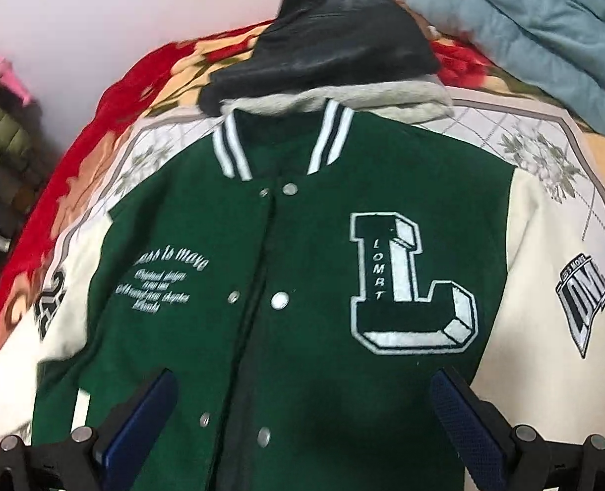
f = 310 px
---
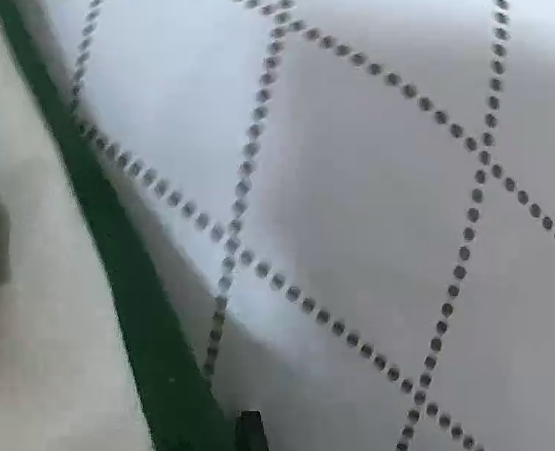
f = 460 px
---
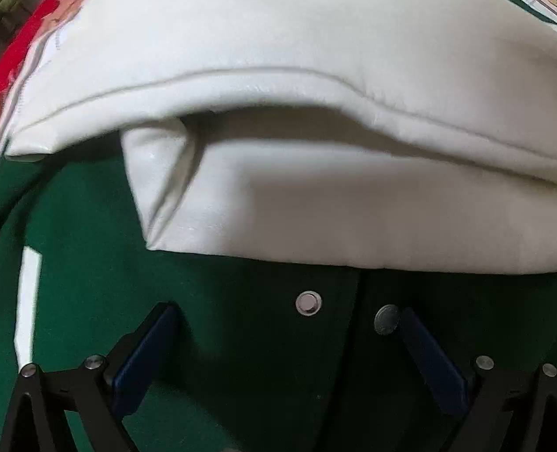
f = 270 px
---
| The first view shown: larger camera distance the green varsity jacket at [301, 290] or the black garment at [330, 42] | the black garment |
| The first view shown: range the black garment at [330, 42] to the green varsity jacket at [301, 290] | 37 cm |
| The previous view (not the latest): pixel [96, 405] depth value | 8 cm |
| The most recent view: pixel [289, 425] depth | 10 cm |
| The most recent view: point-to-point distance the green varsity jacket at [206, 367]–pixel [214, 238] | 6 cm |
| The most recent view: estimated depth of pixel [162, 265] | 12 cm |
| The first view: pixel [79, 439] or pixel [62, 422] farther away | pixel [62, 422] |
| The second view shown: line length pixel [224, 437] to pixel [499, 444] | 7 cm |
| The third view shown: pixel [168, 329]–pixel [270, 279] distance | 5 cm |
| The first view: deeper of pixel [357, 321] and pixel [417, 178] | pixel [417, 178] |
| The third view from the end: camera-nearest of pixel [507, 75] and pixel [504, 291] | pixel [504, 291] |
